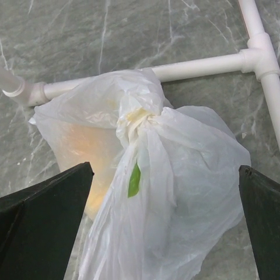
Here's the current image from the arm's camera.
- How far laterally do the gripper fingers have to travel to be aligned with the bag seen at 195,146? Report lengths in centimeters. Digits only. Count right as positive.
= 2.4
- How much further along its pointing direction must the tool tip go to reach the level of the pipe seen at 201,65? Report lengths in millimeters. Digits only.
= 241
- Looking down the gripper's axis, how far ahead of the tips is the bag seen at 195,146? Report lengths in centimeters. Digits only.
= 4.7
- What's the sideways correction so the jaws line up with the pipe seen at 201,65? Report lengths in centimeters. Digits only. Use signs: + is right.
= 4.7
